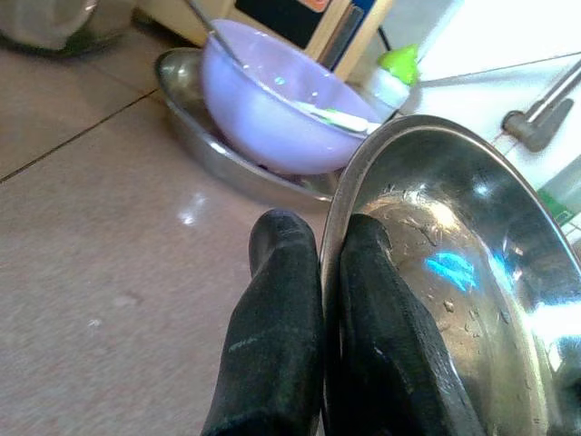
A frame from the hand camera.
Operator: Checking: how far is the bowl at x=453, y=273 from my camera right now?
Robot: Around 17 centimetres.
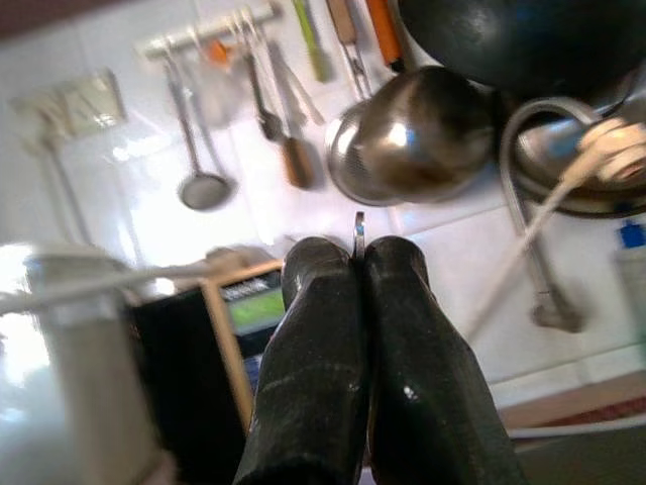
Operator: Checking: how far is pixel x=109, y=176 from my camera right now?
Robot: Around 62 centimetres.
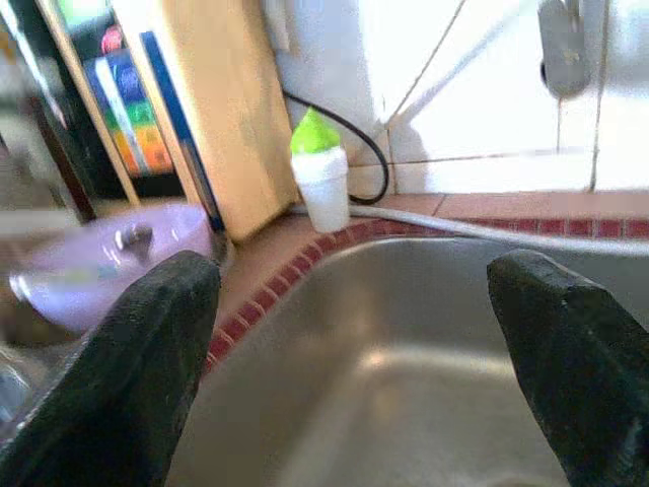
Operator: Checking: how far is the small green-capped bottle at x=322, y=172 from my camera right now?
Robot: Around 38 centimetres.
